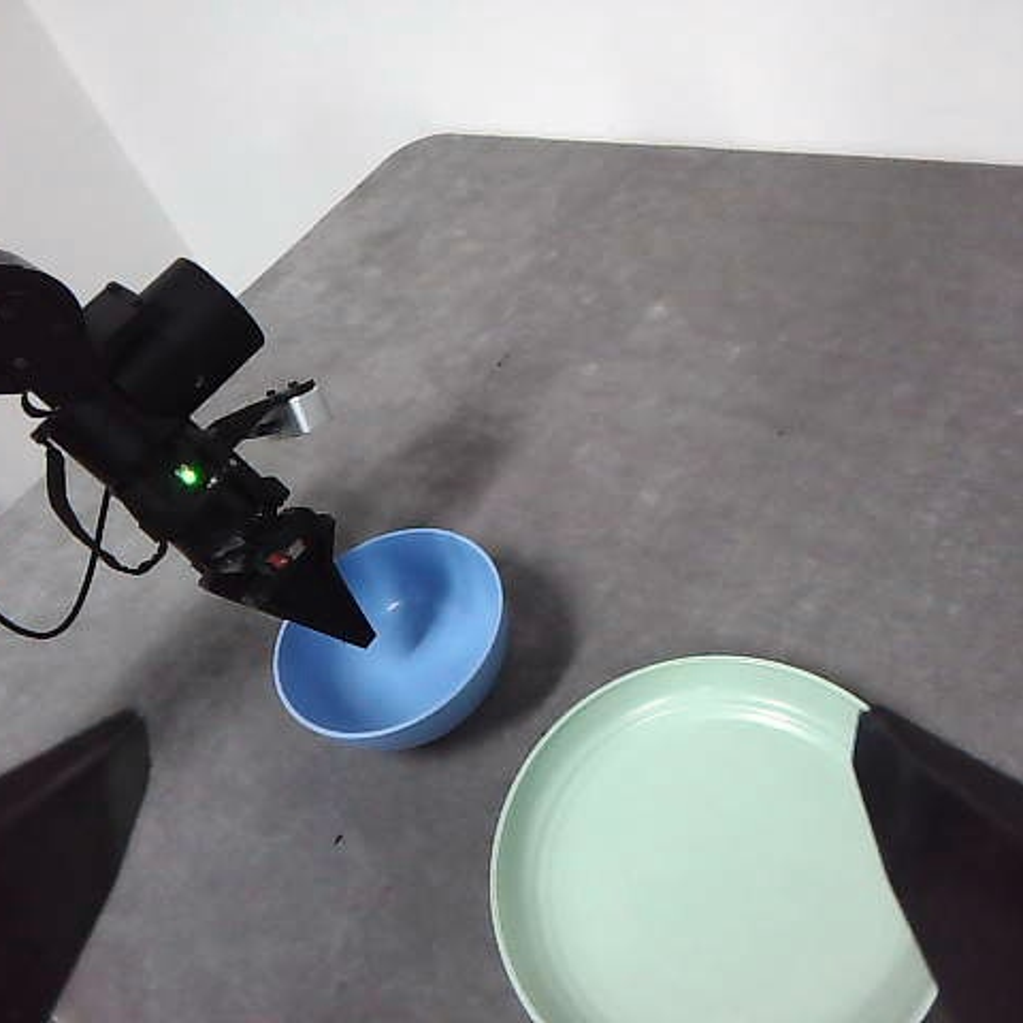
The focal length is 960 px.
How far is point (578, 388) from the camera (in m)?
0.684
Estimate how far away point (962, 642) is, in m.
0.469
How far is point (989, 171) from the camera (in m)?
0.693
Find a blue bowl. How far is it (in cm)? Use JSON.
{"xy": [425, 585], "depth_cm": 57.4}
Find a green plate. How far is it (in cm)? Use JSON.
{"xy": [689, 874], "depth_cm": 43.4}
